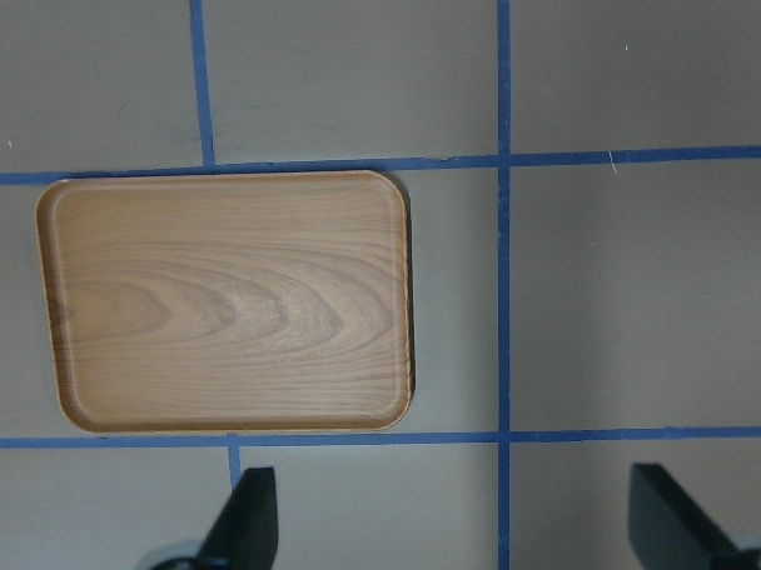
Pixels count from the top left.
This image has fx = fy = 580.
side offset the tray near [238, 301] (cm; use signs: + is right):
-16
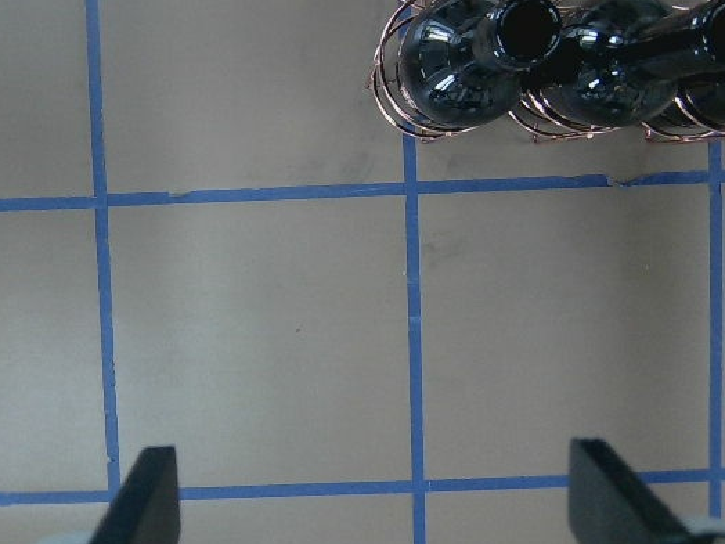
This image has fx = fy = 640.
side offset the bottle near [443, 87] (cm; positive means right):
+5
